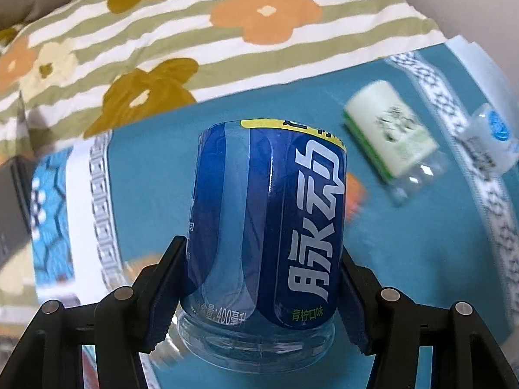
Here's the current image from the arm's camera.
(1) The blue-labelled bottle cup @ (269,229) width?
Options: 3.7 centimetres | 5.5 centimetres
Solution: 5.5 centimetres
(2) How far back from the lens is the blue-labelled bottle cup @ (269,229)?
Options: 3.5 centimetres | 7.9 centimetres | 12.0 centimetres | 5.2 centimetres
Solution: 7.9 centimetres
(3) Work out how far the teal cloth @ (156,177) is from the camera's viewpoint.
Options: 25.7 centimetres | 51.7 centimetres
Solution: 25.7 centimetres
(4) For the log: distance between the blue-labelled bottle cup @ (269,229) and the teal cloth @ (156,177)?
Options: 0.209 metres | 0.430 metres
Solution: 0.209 metres
